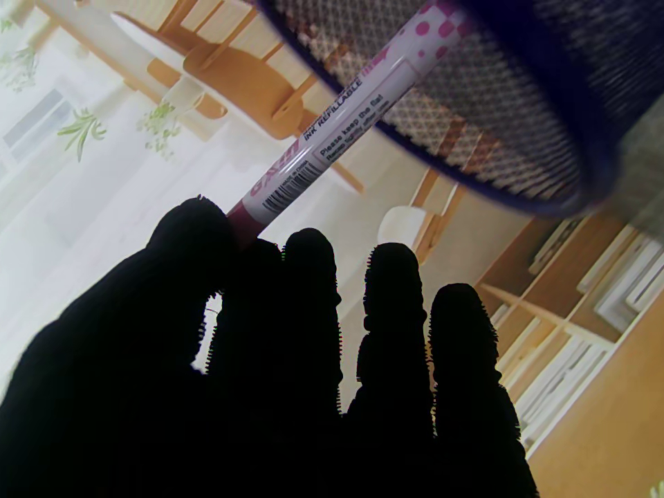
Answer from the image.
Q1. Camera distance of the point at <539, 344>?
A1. About 31 centimeters.

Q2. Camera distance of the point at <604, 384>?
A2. About 30 centimeters.

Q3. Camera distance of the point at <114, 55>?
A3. About 46 centimeters.

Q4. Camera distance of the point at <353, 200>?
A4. About 36 centimeters.

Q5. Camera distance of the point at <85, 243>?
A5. About 38 centimeters.

